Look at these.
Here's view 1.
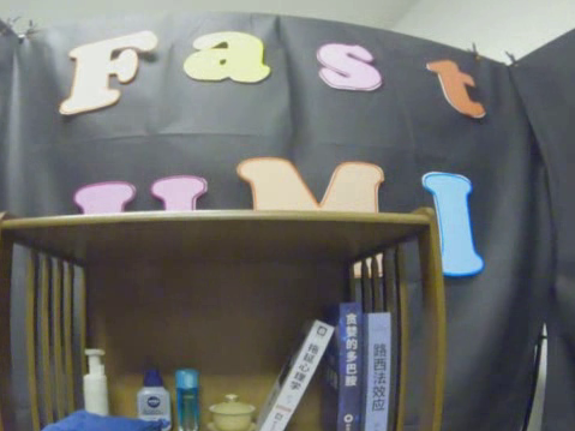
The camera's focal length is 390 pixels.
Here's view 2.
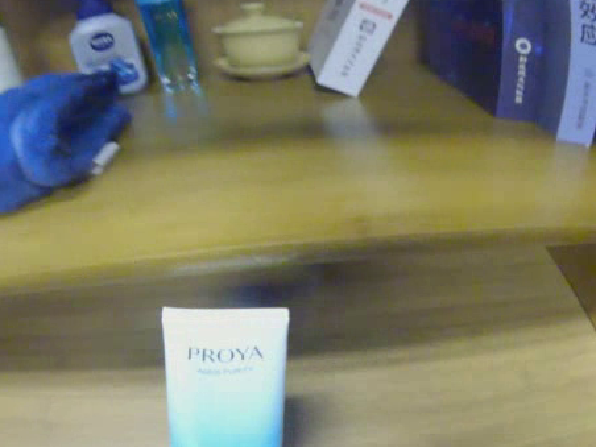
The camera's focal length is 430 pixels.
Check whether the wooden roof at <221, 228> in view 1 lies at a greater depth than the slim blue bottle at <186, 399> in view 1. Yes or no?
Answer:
No.
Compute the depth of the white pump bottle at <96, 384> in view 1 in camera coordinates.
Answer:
In camera coordinates, the white pump bottle at <96, 384> in view 1 has a depth of 55.2 cm.
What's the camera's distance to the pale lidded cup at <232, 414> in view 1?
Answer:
From the lens, the pale lidded cup at <232, 414> in view 1 is about 57.1 cm away.
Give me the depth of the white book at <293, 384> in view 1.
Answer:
The z-distance from the camera to the white book at <293, 384> in view 1 is 54.6 cm.
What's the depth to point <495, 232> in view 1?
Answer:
The depth at point <495, 232> in view 1 is 97.3 cm.
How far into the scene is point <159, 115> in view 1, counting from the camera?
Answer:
The distance between the camera and point <159, 115> in view 1 comes out to 91.0 cm.
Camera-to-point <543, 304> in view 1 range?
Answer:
The depth at point <543, 304> in view 1 is 93.7 cm.
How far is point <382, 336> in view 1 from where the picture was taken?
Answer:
The range from the camera to point <382, 336> in view 1 is 51.5 cm.
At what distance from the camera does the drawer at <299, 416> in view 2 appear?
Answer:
As far as I can tell, the drawer at <299, 416> in view 2 is 22.1 cm from the camera.
